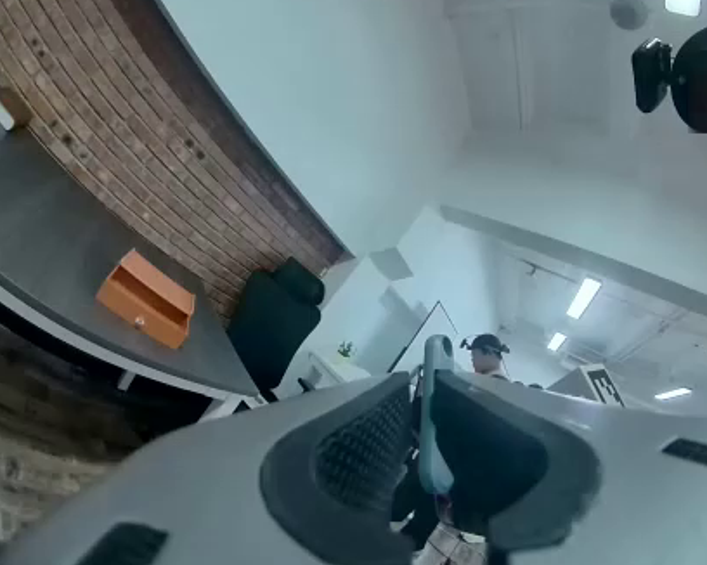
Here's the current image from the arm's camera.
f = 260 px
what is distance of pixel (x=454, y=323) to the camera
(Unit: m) 3.45
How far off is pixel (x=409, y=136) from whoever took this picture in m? 1.56
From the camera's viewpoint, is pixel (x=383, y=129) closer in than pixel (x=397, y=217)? yes
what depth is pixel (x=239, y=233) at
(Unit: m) 1.33
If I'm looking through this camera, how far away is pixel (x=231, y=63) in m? 0.81
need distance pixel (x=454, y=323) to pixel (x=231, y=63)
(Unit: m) 3.56
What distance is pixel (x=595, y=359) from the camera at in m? 3.75
